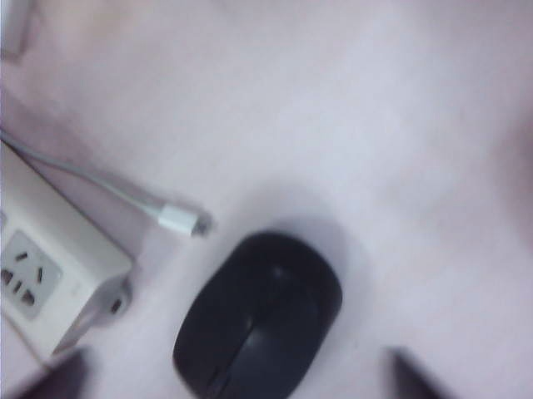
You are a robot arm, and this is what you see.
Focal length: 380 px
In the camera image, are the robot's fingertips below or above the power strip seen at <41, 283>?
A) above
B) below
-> B) below
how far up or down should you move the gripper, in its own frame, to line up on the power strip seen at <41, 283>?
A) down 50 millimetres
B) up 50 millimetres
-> A) down 50 millimetres
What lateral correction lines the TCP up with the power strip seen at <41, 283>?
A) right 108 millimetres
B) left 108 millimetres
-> B) left 108 millimetres
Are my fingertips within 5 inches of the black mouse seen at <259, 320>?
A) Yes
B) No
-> A) Yes
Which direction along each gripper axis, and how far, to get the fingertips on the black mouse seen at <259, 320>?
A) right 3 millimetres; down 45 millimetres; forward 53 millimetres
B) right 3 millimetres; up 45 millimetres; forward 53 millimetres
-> A) right 3 millimetres; down 45 millimetres; forward 53 millimetres
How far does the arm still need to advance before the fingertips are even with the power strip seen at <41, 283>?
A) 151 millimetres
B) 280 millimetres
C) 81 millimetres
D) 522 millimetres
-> C) 81 millimetres
